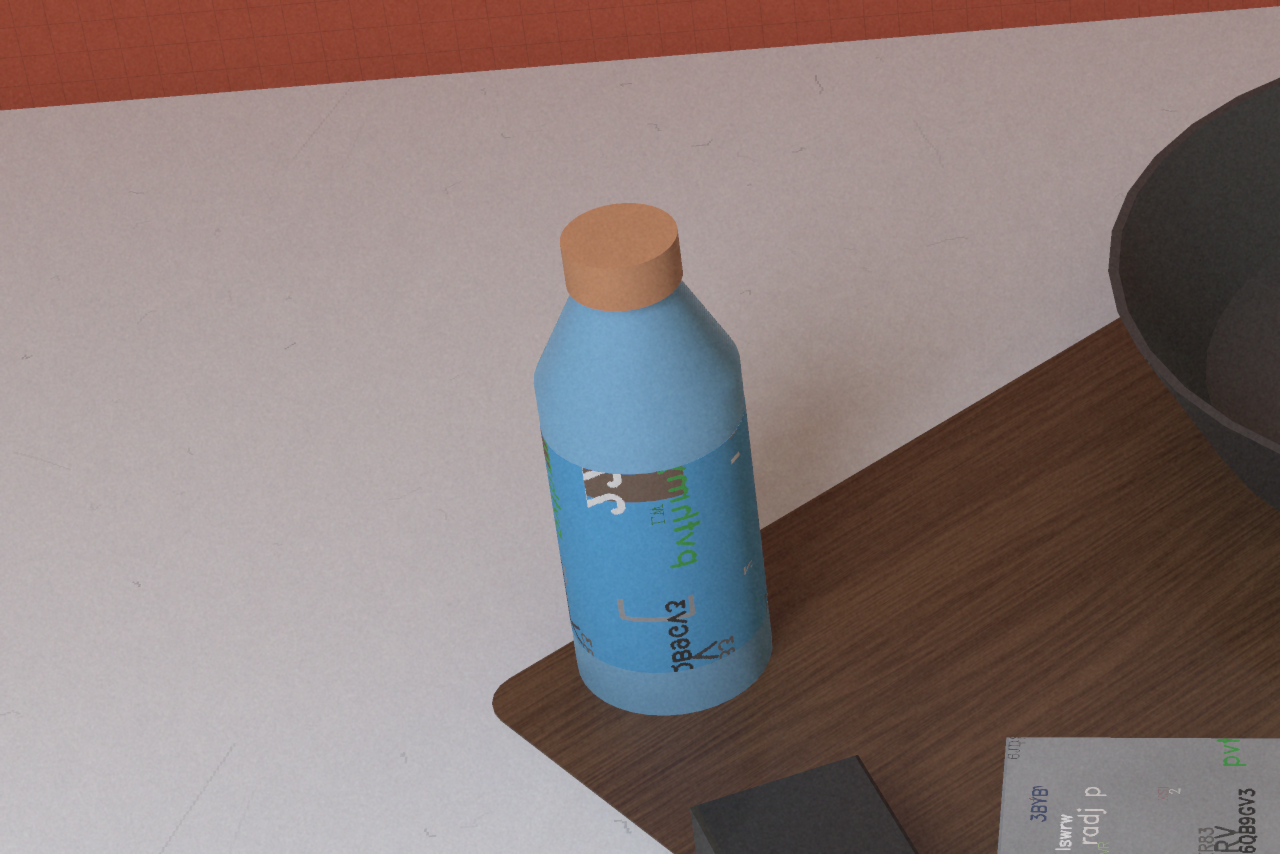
1. Jaw opening for the bottle? (in inches)
2.1 inches
2. What's the z-distance of the bottle from the camera? (in inches)
36.3 inches
